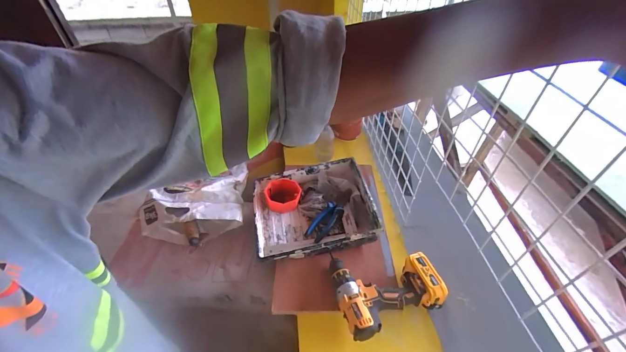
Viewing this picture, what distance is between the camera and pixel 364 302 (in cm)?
63.1

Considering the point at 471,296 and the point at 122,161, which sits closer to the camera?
the point at 122,161

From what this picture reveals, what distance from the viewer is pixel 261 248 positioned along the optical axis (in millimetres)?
743

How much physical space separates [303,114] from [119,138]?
12.1 cm

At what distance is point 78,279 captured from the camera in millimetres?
323

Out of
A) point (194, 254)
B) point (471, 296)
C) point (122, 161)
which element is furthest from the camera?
point (194, 254)

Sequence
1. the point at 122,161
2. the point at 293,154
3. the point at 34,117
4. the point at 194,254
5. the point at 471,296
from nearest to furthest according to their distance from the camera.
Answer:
the point at 34,117 < the point at 122,161 < the point at 471,296 < the point at 194,254 < the point at 293,154

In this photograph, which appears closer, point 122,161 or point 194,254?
point 122,161

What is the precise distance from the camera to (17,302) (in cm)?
21.9

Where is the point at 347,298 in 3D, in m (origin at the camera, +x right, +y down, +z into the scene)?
(0.076, 0.269, 0.634)

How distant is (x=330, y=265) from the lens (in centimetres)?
72.7

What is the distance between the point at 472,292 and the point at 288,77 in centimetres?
72.7

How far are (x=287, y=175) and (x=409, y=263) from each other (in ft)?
1.440

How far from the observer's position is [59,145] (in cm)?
18.1

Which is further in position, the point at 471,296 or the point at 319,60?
the point at 471,296

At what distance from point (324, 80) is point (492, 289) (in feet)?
2.317

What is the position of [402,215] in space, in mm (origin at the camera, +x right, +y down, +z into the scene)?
(258, 113, 828)

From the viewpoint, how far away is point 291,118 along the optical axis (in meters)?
0.194

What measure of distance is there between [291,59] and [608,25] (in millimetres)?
170

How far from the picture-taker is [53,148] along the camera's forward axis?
0.181 metres

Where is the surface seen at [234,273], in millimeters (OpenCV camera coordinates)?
(-212, 264, 778)

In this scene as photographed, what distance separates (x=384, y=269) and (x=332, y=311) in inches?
6.73

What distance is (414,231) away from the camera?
2.655 feet
